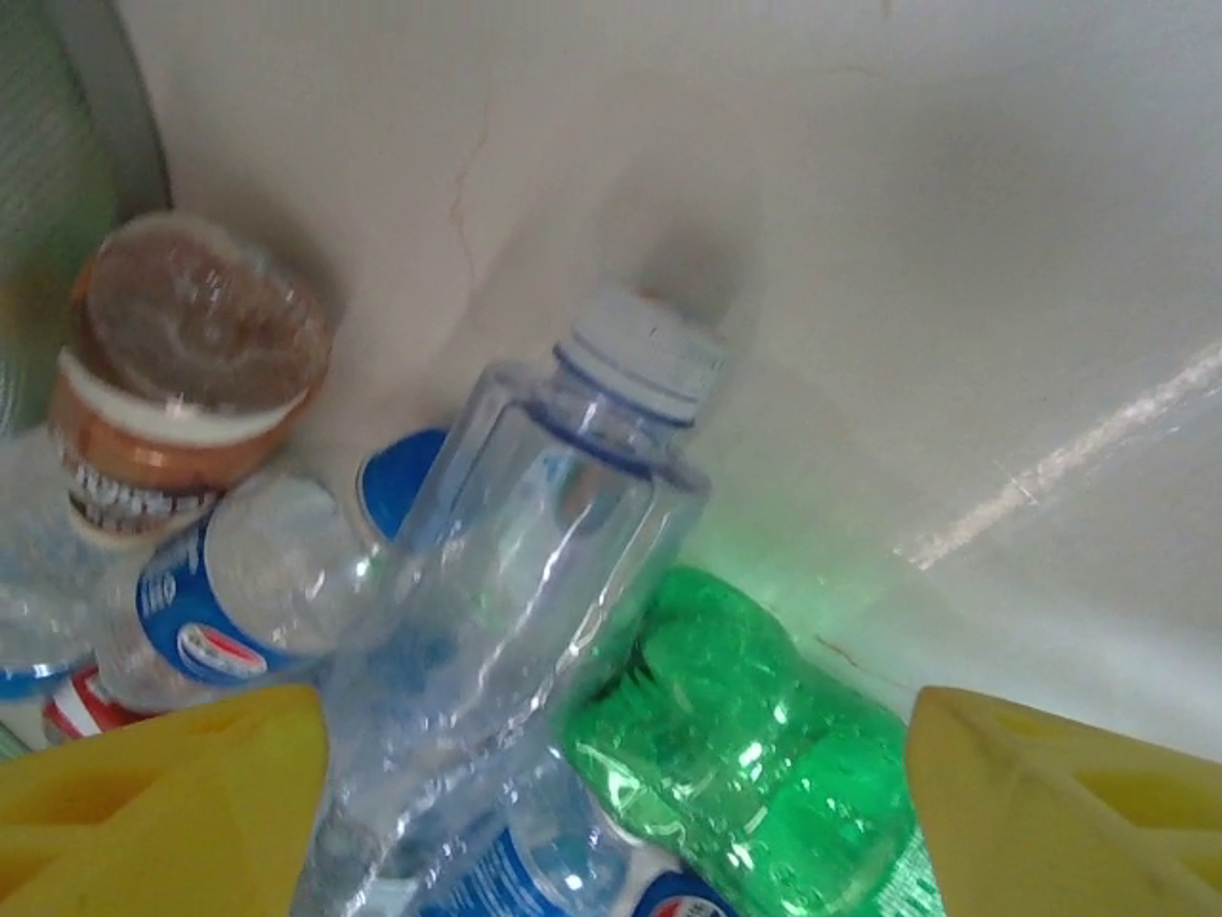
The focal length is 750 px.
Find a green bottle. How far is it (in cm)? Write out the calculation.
Position in the image: (732, 755)
Edges: (707, 880), (845, 686)
Span in the image = √((845 - 707)² + (880 - 686)²) = 238 px
Physical span ≈ 5.4 cm
Depth = focal length × physical span / span in the image = 750 × 5.4 / 238 = 17.0 cm
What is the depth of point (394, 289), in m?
0.201
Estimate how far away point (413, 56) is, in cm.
16.8
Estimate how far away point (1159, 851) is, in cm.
5.8
